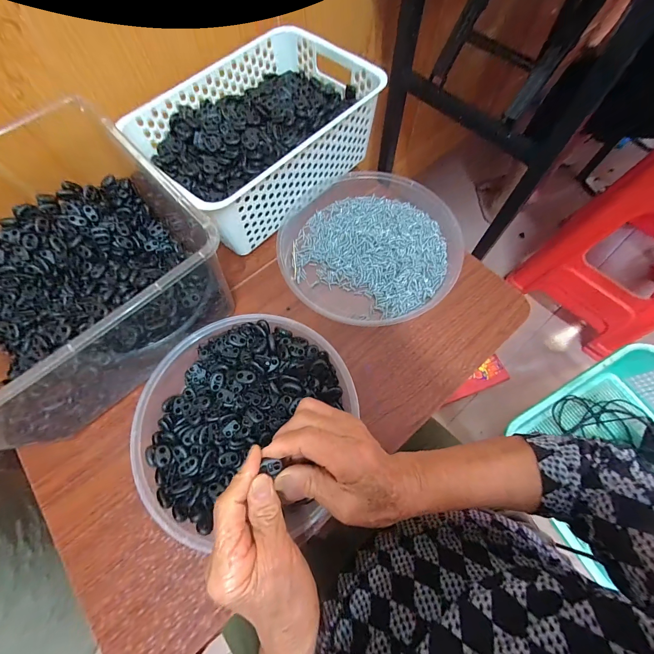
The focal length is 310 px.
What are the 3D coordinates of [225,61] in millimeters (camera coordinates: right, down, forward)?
(-141, -368, 425)

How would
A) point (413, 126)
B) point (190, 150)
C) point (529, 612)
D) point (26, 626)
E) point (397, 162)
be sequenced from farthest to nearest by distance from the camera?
1. point (397, 162)
2. point (413, 126)
3. point (26, 626)
4. point (190, 150)
5. point (529, 612)

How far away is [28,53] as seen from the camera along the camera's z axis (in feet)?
1.14

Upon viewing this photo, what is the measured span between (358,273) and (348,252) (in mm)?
31

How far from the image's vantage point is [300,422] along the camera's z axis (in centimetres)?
24.1

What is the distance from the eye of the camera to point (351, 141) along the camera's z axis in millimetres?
429

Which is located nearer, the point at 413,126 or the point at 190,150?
the point at 190,150

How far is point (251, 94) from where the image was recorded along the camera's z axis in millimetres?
434

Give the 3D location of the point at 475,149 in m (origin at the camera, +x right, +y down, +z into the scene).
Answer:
(0.547, -0.654, 1.132)

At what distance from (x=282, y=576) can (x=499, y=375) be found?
718mm

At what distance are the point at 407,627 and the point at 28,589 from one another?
57.0 centimetres

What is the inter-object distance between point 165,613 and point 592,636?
336 mm

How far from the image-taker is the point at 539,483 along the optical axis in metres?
0.26

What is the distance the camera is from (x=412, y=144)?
1013mm

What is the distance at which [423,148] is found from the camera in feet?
3.44

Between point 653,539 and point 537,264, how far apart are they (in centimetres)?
91.1

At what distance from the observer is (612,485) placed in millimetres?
237

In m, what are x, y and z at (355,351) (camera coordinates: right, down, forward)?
(0.035, 0.030, 0.376)

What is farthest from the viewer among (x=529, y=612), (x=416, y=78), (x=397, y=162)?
(x=397, y=162)

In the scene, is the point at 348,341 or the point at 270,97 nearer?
the point at 348,341

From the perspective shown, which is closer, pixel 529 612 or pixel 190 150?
pixel 529 612

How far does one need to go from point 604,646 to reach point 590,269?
90.6 cm

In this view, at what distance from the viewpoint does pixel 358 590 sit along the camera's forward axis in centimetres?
30.3
